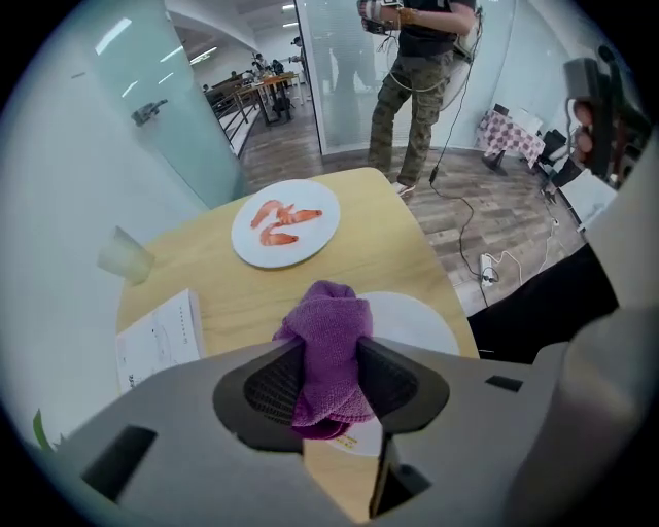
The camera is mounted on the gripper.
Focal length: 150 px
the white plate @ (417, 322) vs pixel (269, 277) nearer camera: the white plate @ (417, 322)
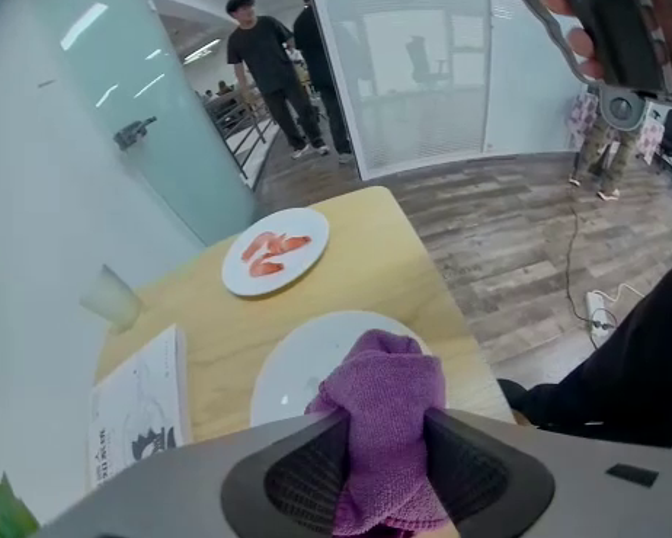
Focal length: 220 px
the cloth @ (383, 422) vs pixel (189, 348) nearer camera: the cloth @ (383, 422)
